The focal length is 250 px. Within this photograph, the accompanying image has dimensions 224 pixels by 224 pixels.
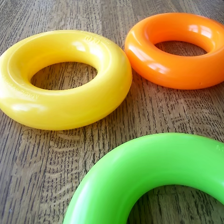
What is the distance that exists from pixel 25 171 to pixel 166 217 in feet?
0.249

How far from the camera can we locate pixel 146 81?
184 mm

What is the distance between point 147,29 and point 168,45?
30mm

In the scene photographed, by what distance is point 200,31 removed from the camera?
0.658 ft

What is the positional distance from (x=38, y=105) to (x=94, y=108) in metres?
0.031

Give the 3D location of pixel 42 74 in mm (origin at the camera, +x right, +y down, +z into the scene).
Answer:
(-53, -28, 188)

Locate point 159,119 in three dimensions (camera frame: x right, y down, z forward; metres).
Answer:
(0.030, 0.005, 0.159)

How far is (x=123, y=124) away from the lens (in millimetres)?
156

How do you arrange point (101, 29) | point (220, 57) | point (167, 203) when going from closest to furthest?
point (167, 203)
point (220, 57)
point (101, 29)

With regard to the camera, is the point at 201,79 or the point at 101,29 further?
the point at 101,29

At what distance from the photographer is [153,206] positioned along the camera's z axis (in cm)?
12.1

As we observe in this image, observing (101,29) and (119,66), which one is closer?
(119,66)

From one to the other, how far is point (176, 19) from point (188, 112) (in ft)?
0.290

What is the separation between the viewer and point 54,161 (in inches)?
5.39

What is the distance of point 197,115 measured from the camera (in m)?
0.162

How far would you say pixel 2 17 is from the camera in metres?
0.248

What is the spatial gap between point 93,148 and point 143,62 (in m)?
0.071

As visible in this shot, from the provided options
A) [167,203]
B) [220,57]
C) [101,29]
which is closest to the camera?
[167,203]

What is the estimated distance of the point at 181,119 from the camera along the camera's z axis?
0.160 m

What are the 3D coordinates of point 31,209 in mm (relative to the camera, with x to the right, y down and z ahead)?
(-39, 47, 119)

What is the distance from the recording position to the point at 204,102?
170 mm

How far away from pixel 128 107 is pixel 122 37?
0.294 ft
